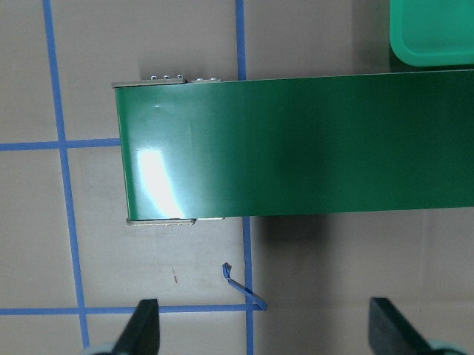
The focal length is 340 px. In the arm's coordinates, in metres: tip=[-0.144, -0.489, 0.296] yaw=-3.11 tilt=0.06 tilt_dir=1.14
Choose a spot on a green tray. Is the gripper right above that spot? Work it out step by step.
Green tray: pixel (432, 31)
Going straight down, the gripper lands at: (255, 197)
Gap right in the image: about 0.220 m
Gap up in the image: about 0.193 m
Image right, in the arm's axes = (cos(yaw), sin(yaw)) = (cos(-3.11), sin(-3.11)) = (-1.000, -0.032)
Image up, in the arm's axes = (-sin(yaw), cos(yaw)) = (0.032, -1.000)
Move = gap right * image right + gap up * image up = 0.220 * (-1.000, -0.032) + 0.193 * (0.032, -1.000) = (-0.214, -0.200) m
New position = tip + move = (-0.144, -0.489) + (-0.214, -0.200) = (-0.358, -0.689) m
Length of the move = sqrt((-0.214)^2 + (-0.200)^2) = 0.293 m
Lined up (within 0.02 m)? 0.293 >= 0.02, so no
